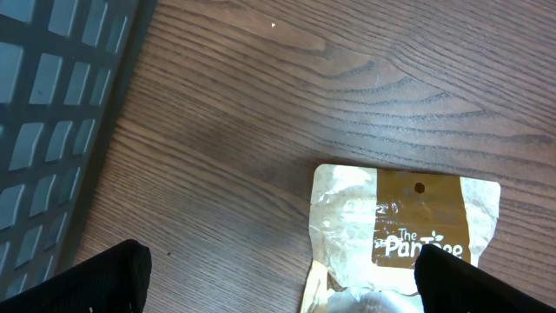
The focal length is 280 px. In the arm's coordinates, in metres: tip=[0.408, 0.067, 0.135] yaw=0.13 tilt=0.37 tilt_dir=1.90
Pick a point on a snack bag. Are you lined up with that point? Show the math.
Snack bag: at (385, 212)
Going straight down, the gripper lands at: (290, 181)
Gap right in the picture ≈ 0.065 m
Gap up in the picture ≈ -0.012 m
Picture right, in the arm's axes = (cos(yaw), sin(yaw)) = (cos(0.13), sin(0.13)) = (0.992, 0.130)
Picture up, in the arm's axes = (-sin(yaw), cos(yaw)) = (-0.130, 0.992)
Move = gap right × picture right + gap up × picture up = 0.065 × (0.992, 0.130) + (-0.012) × (-0.130, 0.992) = (0.066, -0.003) m
Goal = tip + move = (0.408, 0.067) + (0.066, -0.003) = (0.474, 0.064) m
Distance to move = √(0.066² + (-0.003)²) = 0.066 m
Lined up (within 0.02 m)? 0.066 ≥ 0.02, so no
